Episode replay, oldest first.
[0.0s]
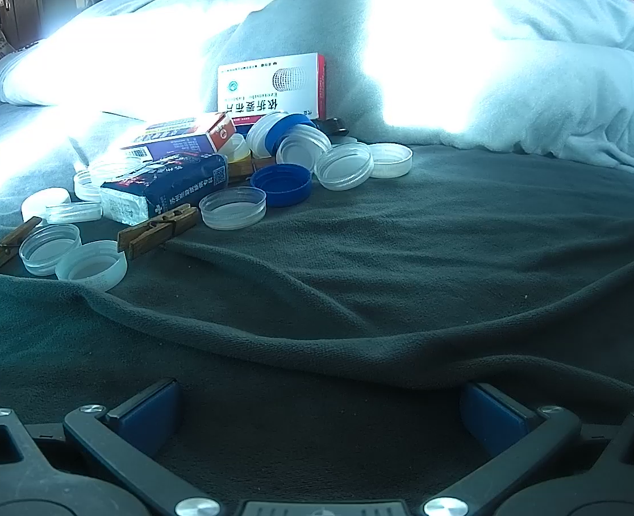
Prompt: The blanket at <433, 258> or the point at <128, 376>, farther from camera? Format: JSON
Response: {"answer": "blanket at <433, 258>"}

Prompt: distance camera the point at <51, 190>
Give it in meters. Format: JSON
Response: {"answer_m": 0.282}

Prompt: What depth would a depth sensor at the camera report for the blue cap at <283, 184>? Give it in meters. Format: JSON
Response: {"answer_m": 0.279}

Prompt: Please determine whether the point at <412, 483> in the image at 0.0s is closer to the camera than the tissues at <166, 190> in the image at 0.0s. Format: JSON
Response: {"answer": true}

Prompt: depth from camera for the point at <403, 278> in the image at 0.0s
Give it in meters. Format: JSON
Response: {"answer_m": 0.198}

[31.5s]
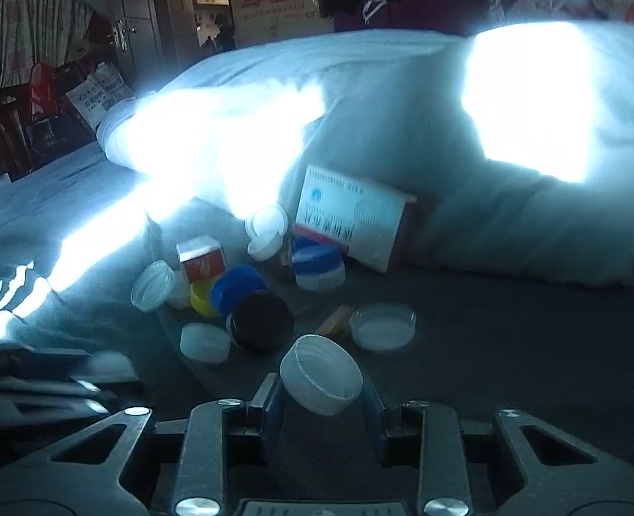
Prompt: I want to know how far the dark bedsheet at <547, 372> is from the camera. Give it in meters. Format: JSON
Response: {"answer_m": 0.207}

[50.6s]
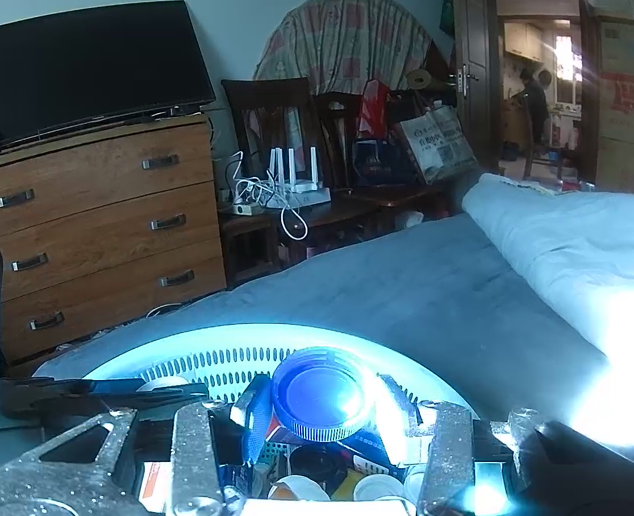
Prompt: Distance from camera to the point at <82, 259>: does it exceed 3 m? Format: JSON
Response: {"answer": false}

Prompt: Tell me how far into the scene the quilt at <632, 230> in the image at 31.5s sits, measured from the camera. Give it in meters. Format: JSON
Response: {"answer_m": 0.235}

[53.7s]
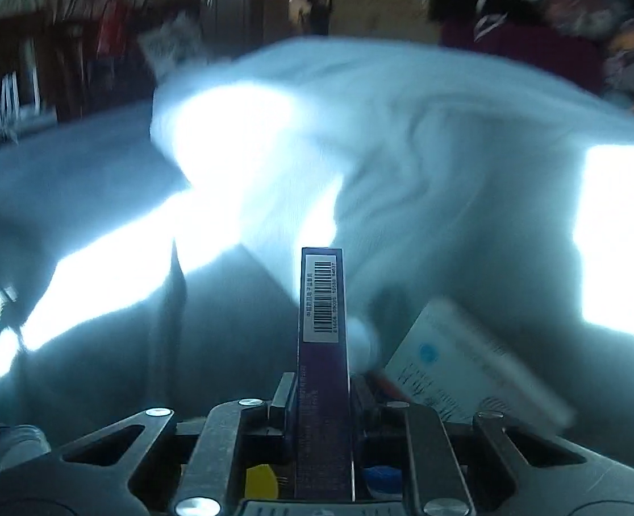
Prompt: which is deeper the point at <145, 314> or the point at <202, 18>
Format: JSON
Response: {"answer": "point at <202, 18>"}

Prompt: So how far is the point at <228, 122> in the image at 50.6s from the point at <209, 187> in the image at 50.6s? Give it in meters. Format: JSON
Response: {"answer_m": 0.512}

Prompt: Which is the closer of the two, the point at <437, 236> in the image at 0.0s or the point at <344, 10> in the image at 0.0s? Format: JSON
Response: {"answer": "point at <437, 236> in the image at 0.0s"}

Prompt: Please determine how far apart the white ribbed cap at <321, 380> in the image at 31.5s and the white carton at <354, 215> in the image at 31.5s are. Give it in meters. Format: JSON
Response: {"answer_m": 0.232}

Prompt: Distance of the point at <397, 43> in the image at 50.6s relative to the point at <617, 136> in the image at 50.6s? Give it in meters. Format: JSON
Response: {"answer_m": 1.387}

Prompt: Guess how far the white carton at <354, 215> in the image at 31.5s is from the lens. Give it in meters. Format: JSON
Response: {"answer_m": 0.348}

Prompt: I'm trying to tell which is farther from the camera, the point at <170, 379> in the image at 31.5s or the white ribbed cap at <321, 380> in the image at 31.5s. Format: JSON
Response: {"answer": "point at <170, 379> in the image at 31.5s"}

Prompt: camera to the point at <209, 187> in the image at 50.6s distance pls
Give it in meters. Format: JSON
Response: {"answer_m": 1.381}

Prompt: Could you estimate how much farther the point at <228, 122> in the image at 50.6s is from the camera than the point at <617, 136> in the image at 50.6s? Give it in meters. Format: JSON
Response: {"answer_m": 0.431}

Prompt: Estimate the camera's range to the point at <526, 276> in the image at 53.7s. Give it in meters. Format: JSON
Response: {"answer_m": 0.212}

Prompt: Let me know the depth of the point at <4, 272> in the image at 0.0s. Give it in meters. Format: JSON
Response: {"answer_m": 0.219}

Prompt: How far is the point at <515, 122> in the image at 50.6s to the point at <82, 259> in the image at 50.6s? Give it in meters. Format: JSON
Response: {"answer_m": 4.560}

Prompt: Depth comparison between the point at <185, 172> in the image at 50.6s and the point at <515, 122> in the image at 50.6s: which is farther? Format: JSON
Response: {"answer": "point at <515, 122> in the image at 50.6s"}

